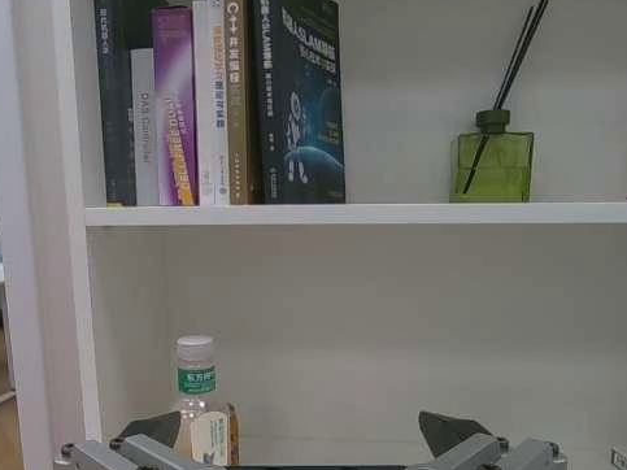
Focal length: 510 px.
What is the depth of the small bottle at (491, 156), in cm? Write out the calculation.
True size ≈ 9.1 cm
Edge pixels: (456, 154), (531, 159)
Size in the image = √((531 − 456)² + (159 − 154)²) = 75 px
Depth = focal length × true size / size in the image = 510 × 9.1 / 75 = 61.9 cm
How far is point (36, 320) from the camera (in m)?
0.792
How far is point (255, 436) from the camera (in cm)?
78.3
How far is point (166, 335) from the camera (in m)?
0.761
